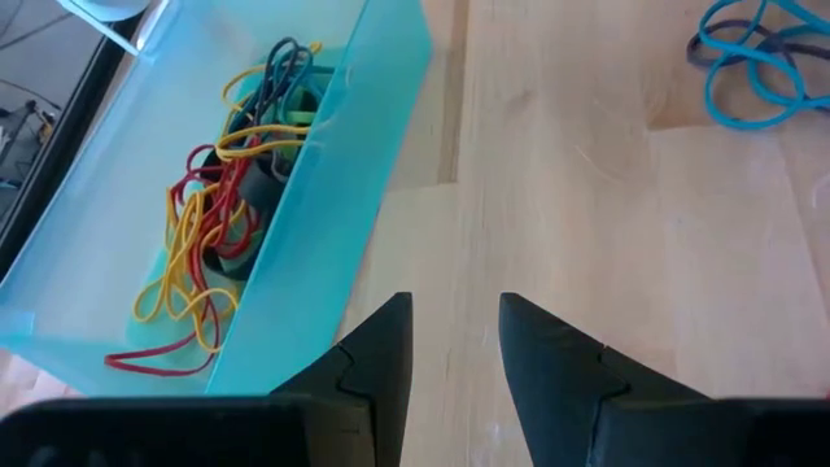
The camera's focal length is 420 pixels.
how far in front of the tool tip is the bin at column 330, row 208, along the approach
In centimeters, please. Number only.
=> 8.3
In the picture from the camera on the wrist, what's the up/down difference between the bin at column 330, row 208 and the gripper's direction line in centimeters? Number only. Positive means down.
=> -0.4
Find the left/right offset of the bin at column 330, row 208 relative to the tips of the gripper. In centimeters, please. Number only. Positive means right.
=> -5.0
